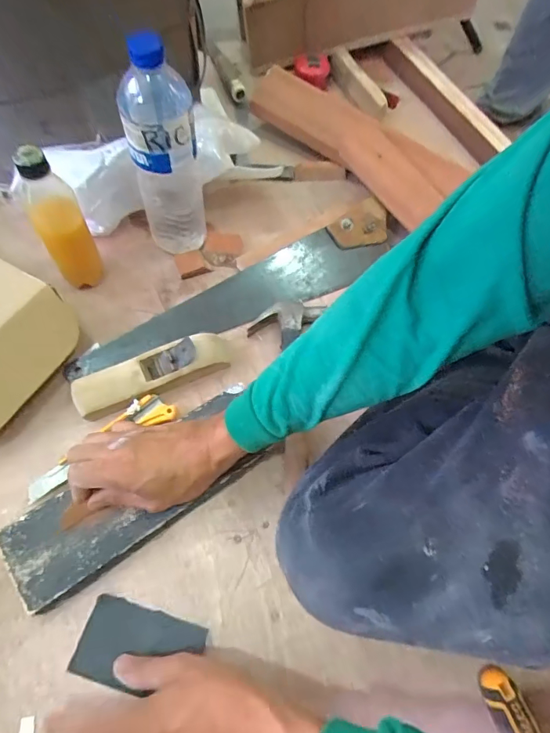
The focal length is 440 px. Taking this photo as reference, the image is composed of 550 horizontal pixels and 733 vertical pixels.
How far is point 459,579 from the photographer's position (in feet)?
1.107

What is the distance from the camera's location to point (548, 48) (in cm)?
115.4

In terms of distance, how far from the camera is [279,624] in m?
0.434

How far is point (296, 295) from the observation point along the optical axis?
23.83 inches

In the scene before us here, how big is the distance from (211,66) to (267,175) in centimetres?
22.7

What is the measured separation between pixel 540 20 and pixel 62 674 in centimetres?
158.7

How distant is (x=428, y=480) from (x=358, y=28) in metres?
0.793

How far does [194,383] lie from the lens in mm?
531

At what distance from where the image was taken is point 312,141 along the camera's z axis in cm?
72.1

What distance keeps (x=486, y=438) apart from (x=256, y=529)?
0.815 ft

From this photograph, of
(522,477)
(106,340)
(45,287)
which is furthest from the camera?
(106,340)

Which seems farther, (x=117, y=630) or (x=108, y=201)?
(x=108, y=201)

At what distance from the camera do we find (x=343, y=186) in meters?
0.717

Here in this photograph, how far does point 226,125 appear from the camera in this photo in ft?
1.998

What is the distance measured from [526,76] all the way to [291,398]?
1376 millimetres

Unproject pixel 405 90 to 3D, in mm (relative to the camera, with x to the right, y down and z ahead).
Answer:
(235, -497, 795)

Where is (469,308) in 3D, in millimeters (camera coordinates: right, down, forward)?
(129, -39, 292)

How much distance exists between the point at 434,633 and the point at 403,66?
93.6 cm

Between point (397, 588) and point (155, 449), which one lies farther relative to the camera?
point (155, 449)

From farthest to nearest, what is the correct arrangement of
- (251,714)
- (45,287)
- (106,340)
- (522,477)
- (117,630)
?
1. (106,340)
2. (45,287)
3. (117,630)
4. (522,477)
5. (251,714)

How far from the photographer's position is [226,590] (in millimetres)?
441

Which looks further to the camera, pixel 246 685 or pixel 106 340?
pixel 106 340

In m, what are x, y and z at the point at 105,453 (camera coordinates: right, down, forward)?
(-0.162, 0.083, 0.421)
